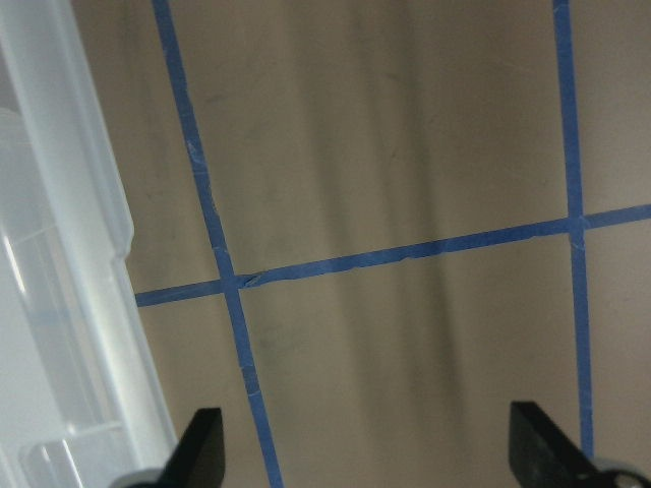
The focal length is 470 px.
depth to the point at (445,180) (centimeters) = 31.0
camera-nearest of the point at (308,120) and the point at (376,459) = point at (308,120)
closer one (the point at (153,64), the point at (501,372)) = point at (153,64)
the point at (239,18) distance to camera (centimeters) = 28.5
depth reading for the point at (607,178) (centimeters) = 31.1
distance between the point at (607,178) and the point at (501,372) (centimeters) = 15.2
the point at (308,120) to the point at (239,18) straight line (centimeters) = 7.2
